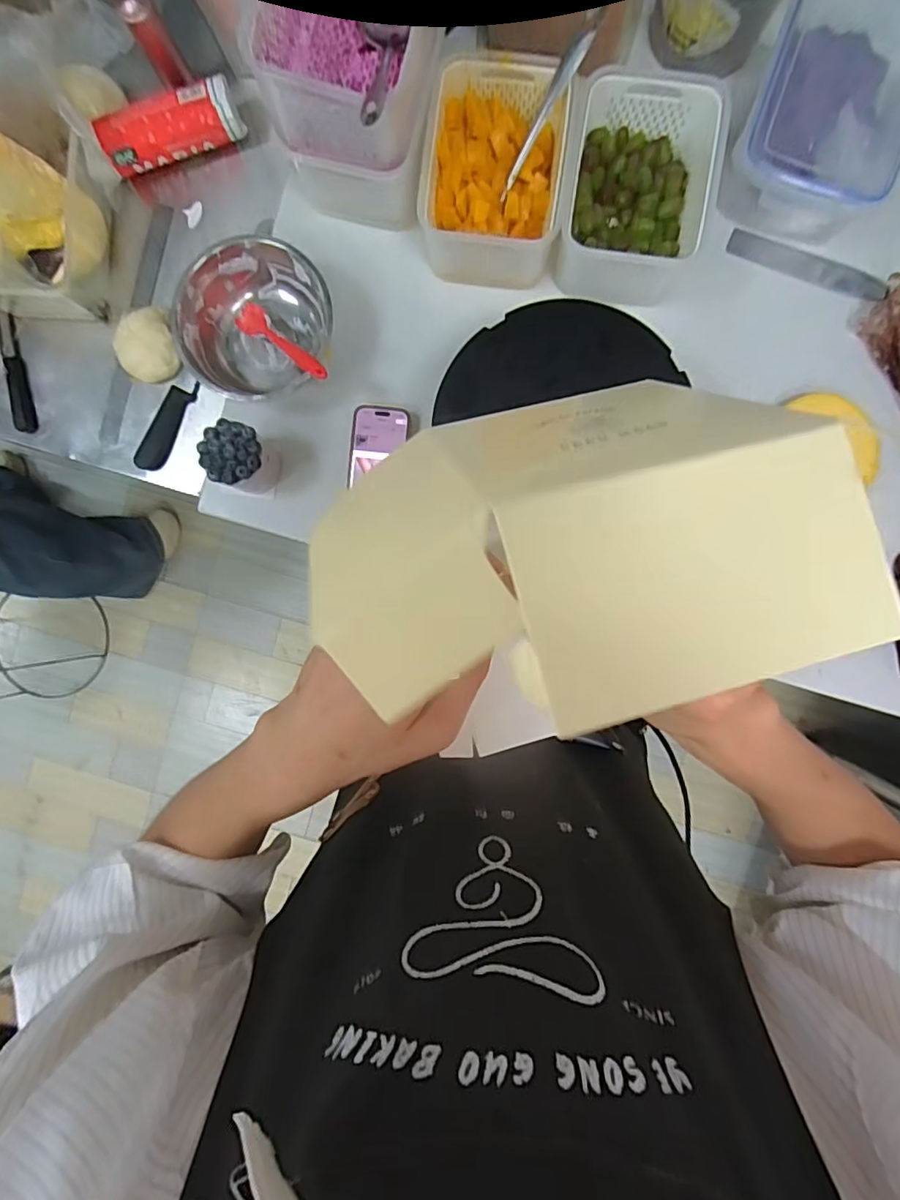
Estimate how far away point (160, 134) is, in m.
0.656
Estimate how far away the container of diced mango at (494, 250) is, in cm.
64.5
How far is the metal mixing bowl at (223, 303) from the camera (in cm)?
66.8
